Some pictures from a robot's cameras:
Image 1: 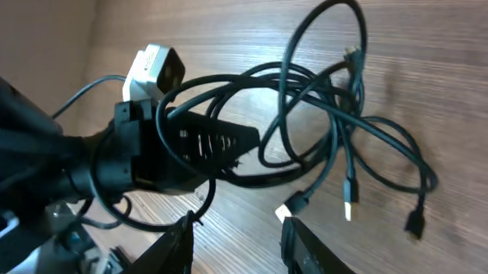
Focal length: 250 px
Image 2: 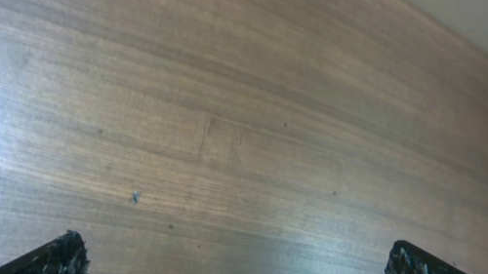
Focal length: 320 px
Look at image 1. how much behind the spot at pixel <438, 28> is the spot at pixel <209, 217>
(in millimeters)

172

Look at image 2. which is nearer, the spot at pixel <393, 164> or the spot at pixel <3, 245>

spot at pixel <3, 245>

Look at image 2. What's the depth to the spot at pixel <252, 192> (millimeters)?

323

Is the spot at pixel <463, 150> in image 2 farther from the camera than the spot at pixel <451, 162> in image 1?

Yep

